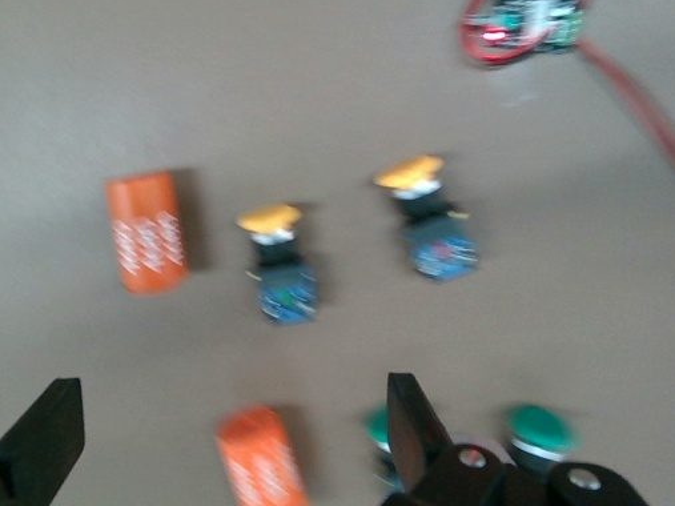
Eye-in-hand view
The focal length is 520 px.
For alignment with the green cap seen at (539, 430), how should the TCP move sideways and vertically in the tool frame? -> 19.2 cm to the right; 11.4 cm down
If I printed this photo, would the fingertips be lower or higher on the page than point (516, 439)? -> higher
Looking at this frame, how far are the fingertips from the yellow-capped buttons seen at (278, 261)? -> 19.2 cm
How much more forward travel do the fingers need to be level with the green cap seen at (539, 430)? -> 17.2 cm
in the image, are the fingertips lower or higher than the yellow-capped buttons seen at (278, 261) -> lower
